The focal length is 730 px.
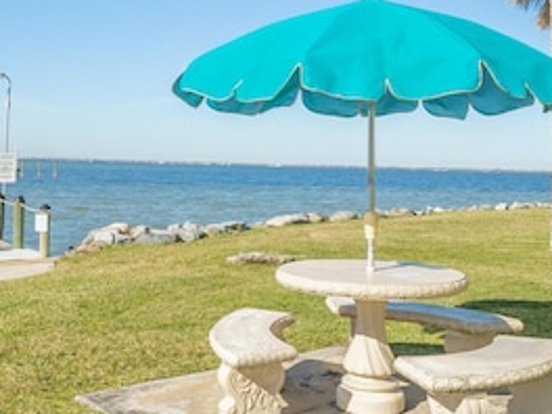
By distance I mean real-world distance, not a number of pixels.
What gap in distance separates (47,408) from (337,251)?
28.5 feet

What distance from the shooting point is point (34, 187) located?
74.4 m

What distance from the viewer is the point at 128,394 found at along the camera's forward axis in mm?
4886

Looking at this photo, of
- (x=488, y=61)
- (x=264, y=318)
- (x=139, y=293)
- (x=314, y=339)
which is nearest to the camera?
(x=488, y=61)

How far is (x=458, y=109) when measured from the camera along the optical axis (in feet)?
17.2

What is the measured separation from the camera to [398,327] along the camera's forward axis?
24.2 ft

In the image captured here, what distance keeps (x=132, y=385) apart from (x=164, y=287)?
383cm

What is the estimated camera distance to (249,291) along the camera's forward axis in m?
8.69

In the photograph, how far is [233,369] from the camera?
4.08m

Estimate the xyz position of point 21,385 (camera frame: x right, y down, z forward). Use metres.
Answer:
(-1.76, 1.23, 4.96)

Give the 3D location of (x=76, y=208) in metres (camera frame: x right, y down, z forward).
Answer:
(-11.64, 0.05, 41.34)

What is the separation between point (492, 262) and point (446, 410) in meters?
8.37

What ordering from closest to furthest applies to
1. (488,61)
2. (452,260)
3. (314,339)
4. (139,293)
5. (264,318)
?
(488,61) < (264,318) < (314,339) < (139,293) < (452,260)

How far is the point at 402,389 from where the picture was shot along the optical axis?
5.08 metres

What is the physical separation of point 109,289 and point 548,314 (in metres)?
4.87

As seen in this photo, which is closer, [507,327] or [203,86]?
[203,86]

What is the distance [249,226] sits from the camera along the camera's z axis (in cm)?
2019

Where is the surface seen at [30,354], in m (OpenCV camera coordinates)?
(-1.99, 1.19, 5.79)

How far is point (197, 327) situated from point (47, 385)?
2125mm

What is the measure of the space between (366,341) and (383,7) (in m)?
2.06

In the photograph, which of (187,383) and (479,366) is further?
(187,383)

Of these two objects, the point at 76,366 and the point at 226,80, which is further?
the point at 76,366

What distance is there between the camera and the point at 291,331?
276 inches
